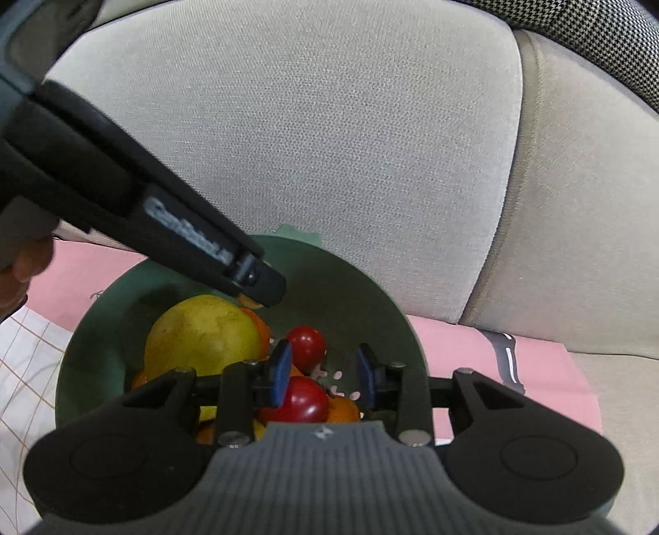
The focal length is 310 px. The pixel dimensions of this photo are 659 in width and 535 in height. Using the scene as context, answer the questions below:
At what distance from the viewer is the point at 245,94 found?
0.185 metres

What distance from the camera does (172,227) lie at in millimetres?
67

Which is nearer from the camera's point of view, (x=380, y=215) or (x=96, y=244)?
(x=380, y=215)

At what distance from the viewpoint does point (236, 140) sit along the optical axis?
20.0cm

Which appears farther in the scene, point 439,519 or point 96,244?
point 96,244

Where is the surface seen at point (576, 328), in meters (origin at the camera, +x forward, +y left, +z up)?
(0.221, -0.232, -0.047)

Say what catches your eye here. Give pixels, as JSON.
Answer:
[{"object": "yellow pear", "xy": [202, 333]}, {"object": "cherry tomato", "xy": [307, 343]}, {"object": "green colander", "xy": [363, 296]}]

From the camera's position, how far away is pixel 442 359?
22.4 cm

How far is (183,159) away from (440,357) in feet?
0.833

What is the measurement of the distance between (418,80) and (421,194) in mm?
80

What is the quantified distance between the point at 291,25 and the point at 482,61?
0.449 feet

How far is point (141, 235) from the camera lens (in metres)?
0.062

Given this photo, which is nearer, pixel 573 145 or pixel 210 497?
pixel 210 497

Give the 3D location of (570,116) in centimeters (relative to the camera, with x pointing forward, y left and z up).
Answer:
(15.6, -18.0, 12.3)

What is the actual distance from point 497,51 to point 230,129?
0.205m

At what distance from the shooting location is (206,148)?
0.672 ft

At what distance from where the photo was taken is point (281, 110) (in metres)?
0.188

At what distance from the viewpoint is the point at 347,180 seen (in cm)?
20.2
